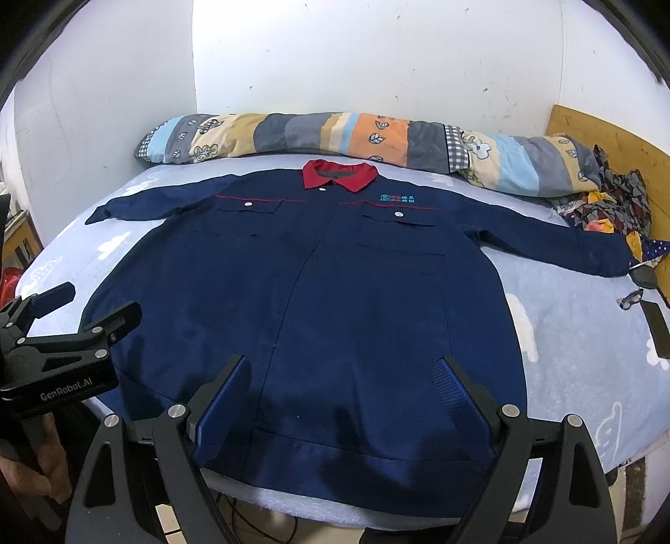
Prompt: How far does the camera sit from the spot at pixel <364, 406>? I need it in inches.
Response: Somewhere near 7.5 inches.

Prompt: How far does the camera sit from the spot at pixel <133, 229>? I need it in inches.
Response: Somewhere near 16.0 inches.

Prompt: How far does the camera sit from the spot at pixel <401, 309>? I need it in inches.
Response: Somewhere near 10.1 inches.

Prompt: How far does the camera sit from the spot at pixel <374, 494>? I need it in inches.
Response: Somewhere near 5.4 inches.

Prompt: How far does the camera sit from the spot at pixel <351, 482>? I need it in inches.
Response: Somewhere near 5.8 inches.

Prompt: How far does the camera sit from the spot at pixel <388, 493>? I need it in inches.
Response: Somewhere near 5.4 inches.

